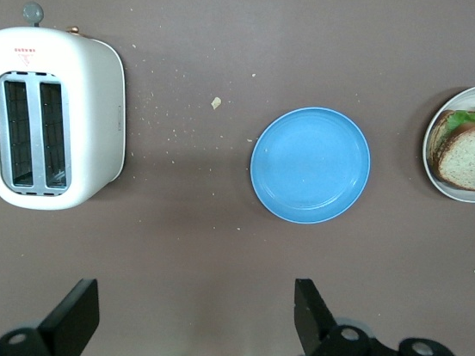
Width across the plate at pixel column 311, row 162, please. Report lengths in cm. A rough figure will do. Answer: 20 cm
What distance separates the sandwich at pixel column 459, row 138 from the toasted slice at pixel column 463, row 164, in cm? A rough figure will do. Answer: 5 cm
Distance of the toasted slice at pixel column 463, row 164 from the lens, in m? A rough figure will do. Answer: 0.53 m
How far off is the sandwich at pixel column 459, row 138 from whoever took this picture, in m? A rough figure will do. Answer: 0.51 m
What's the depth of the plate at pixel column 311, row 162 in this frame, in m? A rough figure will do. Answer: 0.57 m
